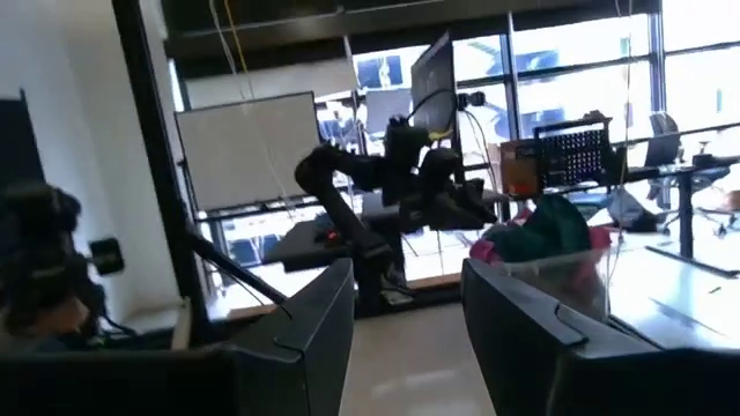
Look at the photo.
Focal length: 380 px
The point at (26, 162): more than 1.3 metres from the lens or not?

Yes

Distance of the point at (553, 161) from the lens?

Approximately 2.26 metres

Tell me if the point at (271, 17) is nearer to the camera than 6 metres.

Yes

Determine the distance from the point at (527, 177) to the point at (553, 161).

Approximately 0.18 metres

